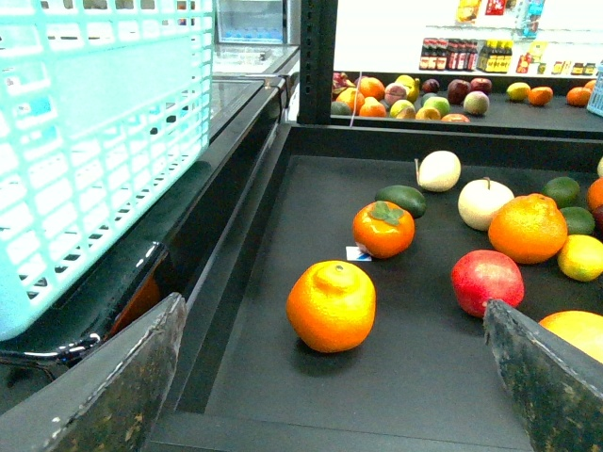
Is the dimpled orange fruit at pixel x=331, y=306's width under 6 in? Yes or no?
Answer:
yes
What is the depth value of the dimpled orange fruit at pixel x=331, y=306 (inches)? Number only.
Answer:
15.1
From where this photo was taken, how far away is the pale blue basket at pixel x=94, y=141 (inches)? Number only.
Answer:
9.2
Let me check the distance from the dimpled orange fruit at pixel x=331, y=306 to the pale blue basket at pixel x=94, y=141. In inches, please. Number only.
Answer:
10.1
